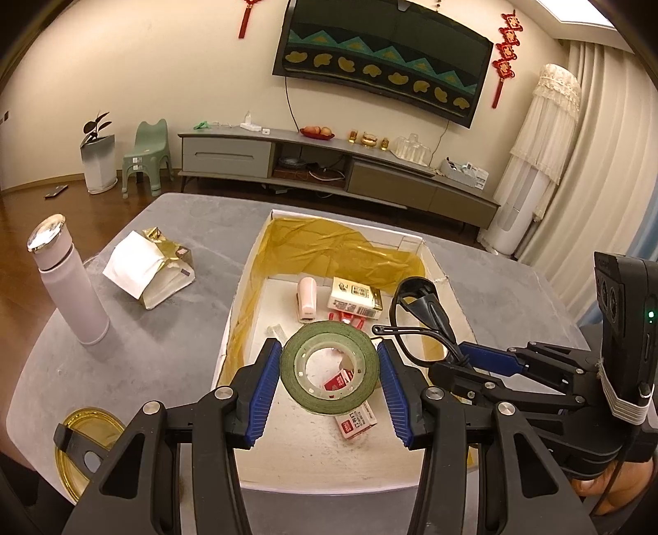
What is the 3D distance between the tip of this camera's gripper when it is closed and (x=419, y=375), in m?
0.06

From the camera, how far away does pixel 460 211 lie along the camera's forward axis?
5.216 feet

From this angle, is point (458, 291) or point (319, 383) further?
point (458, 291)

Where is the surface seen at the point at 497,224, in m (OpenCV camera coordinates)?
(1.344, -0.430, 1.655)

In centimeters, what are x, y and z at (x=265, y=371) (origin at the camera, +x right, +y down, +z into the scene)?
(-2.5, 3.7, 9.3)

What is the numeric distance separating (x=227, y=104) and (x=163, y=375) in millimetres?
1828

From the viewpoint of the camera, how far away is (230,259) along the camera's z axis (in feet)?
1.36

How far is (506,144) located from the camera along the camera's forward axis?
1524 millimetres

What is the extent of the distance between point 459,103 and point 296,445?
79.25 inches

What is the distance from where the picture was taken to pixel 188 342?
280mm

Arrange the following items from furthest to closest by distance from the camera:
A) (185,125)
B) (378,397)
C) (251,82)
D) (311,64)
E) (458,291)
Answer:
(185,125) → (251,82) → (311,64) → (458,291) → (378,397)

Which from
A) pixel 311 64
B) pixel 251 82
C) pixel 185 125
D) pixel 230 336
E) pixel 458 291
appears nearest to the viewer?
pixel 230 336

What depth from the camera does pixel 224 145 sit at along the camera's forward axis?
4.228 feet

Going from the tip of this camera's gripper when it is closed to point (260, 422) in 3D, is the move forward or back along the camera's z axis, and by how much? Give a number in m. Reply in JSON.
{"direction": "back", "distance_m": 0.054}

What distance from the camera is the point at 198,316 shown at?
31.3 centimetres

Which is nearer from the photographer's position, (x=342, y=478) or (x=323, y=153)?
(x=342, y=478)

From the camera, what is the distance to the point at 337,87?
1350mm

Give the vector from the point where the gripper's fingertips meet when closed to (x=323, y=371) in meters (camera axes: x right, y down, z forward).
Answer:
(-0.007, 0.077, 0.163)

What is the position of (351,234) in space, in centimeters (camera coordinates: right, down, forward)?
(3.2, -6.1, 34.4)

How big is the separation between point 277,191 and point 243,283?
5.274 feet

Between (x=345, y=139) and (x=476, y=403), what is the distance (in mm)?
1838

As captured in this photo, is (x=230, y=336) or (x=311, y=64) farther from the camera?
(x=311, y=64)

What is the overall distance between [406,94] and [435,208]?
0.83 metres

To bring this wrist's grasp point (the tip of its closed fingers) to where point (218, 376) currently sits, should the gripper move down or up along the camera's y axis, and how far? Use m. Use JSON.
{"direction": "down", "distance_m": 0.037}

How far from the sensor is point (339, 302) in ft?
1.12

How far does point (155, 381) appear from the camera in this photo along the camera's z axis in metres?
0.23

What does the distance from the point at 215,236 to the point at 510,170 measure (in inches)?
81.45
